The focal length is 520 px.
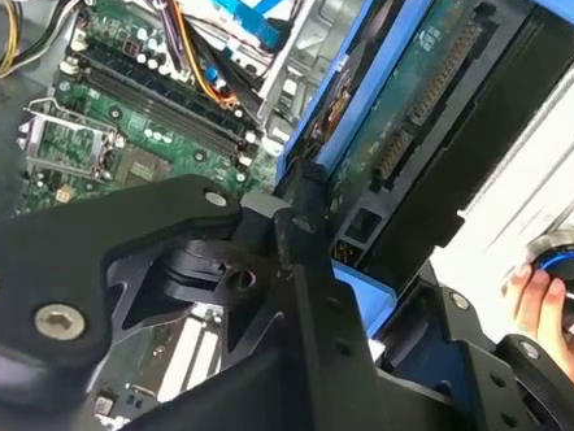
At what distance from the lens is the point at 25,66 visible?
433mm

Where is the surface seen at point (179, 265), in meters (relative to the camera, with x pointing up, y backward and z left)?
(-0.010, -0.106, 0.022)

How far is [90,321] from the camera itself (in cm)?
6.8

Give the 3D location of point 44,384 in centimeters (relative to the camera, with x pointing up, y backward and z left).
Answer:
(-2.0, -6.2, 2.9)

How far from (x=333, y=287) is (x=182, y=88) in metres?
0.342

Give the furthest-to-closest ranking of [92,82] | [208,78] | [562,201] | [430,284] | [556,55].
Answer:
[562,201]
[92,82]
[208,78]
[430,284]
[556,55]

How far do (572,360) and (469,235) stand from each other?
0.148 metres

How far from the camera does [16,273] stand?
70mm

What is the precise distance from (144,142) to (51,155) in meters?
0.085

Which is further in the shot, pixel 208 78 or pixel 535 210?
pixel 535 210

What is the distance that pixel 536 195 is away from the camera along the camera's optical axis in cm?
45.4

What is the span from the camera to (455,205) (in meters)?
0.115

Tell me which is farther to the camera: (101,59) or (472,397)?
(101,59)

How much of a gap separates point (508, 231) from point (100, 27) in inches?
15.31

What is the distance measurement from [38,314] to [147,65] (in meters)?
0.372

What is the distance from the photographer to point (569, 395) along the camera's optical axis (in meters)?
0.100

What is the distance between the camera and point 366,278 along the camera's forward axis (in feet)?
0.399

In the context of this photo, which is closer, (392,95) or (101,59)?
(392,95)

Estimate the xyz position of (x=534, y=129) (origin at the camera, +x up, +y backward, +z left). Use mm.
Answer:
(73, -427, -209)

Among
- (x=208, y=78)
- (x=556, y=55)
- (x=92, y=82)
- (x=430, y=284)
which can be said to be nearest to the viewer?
(x=556, y=55)

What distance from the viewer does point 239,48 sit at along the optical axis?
1.185ft

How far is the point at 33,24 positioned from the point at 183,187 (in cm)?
38.0

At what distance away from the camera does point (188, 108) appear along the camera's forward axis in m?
0.404
